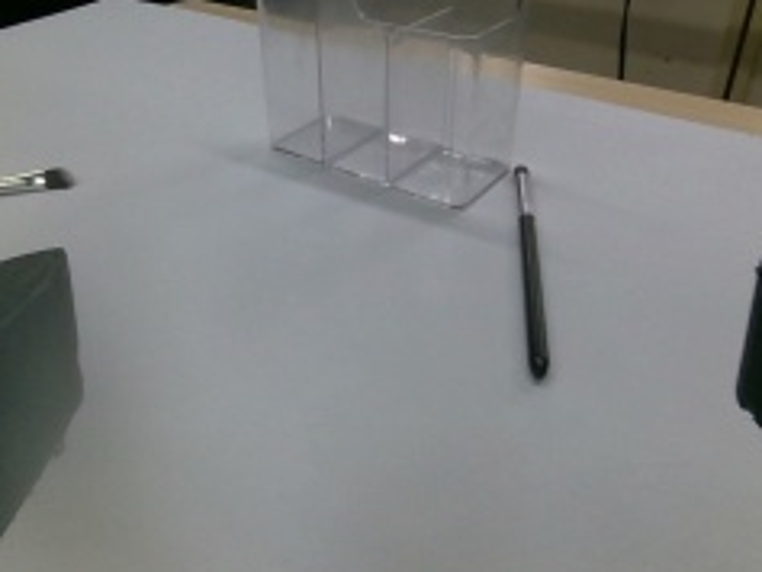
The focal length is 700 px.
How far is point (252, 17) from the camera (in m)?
0.709
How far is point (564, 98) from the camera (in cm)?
45.6
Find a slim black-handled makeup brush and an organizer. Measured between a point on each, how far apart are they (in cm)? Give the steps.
Slim black-handled makeup brush: at (46, 178), depth: about 36.8 cm
Organizer: at (390, 30), depth: about 31.1 cm
Gap in the image plane: about 18.8 cm
Depth gap = 36.8 - 31.1 = 5.7 cm
Distance = sqrt(gap in the image plane^2 + depth gap^2) = sqrt(18.8^2 + 5.7^2) = 19.6 cm
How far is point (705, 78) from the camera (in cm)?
143.5
